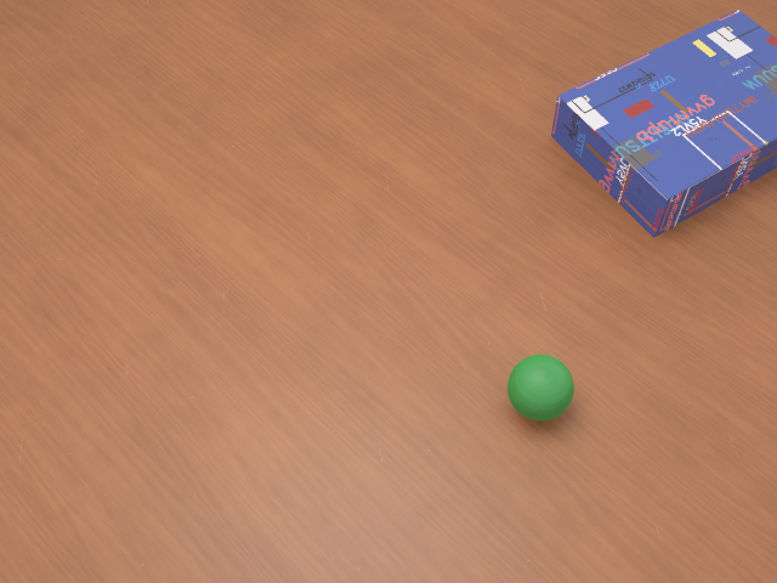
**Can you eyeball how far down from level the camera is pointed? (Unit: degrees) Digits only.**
56

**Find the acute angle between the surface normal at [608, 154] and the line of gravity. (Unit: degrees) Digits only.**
89

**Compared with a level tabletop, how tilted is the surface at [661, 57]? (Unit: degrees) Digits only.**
0

